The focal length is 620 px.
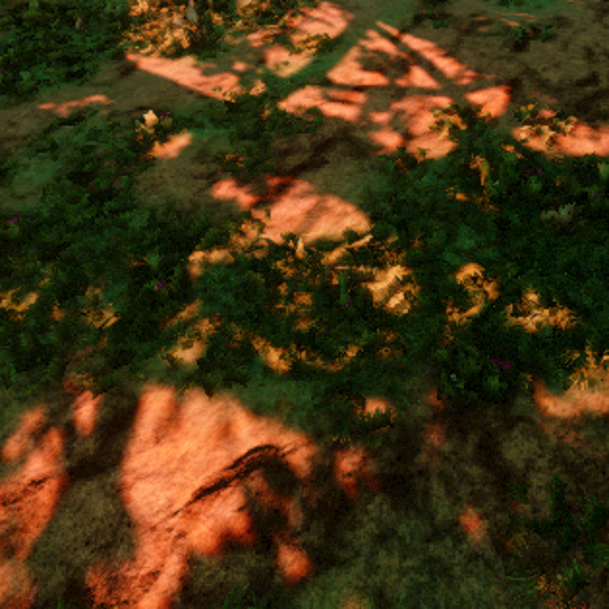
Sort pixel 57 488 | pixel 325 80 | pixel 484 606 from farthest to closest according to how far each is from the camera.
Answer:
pixel 325 80
pixel 57 488
pixel 484 606

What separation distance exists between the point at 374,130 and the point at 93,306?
4.16 meters

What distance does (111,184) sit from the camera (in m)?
8.25

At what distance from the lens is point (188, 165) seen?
833 centimetres

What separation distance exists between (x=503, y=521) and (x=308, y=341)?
2.29 m

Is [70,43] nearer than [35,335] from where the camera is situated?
No

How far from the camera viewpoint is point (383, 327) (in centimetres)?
603

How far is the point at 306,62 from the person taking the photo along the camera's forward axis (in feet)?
32.4

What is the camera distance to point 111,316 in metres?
6.74

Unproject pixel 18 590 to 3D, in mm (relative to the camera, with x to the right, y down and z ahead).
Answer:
(-2026, 1980, 5204)

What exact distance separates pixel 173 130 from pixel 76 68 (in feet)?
10.8

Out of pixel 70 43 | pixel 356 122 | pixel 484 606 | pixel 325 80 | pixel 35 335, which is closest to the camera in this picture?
pixel 484 606

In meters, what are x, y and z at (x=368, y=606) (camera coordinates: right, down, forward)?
(0.47, 2.00, 4.69)

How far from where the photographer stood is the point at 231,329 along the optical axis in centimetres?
629

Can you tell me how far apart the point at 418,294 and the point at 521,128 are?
3065mm

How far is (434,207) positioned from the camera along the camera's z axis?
22.8 feet

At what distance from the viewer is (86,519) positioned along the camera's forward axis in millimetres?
5427

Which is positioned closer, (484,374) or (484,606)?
(484,606)

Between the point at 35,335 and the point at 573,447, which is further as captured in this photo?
the point at 35,335

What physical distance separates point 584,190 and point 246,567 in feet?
16.1

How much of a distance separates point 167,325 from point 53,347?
112 centimetres

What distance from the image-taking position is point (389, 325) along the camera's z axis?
604 cm

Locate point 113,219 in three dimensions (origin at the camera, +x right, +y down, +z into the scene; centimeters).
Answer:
(-226, -108, 763)
